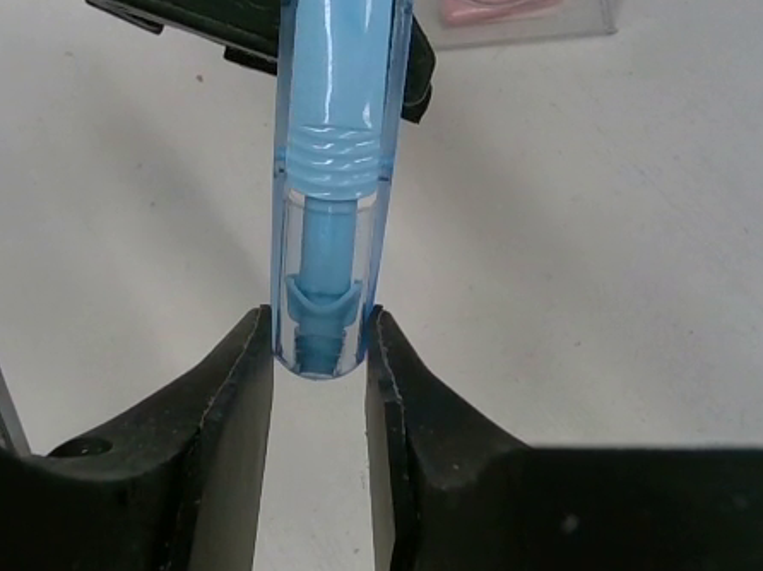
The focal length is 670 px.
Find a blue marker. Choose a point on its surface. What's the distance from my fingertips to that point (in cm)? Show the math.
Where the fingertips would meet: at (321, 327), depth ≈ 14.9 cm
Blue marker: at (346, 16), depth ≈ 12.6 cm
Forward = object depth - fingertip depth = 12.6 - 14.9 = -2.3 cm
Right of the fingertips ≈ 0.6 cm
Down from the fingertips ≈ -6.1 cm
Straight-line distance = sqrt(forward^2 + right^2 + down^2) = sqrt((-2.3)^2 + 0.6^2 + (-6.1)^2) = 6.5 cm
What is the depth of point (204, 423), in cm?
8.5
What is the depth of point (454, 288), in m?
0.39
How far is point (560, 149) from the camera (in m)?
0.41
